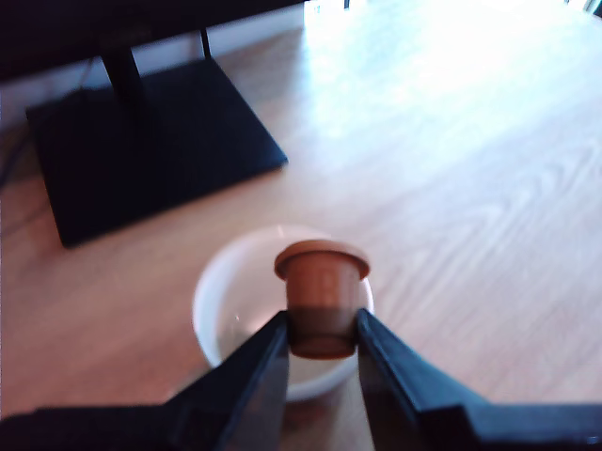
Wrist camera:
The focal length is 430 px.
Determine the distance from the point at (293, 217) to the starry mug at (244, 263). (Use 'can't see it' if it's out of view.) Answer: can't see it
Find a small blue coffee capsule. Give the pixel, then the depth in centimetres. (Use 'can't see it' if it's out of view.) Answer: can't see it
Point to any cup. (Use 'can't see it' if it's out of view.) Answer: (219, 316)
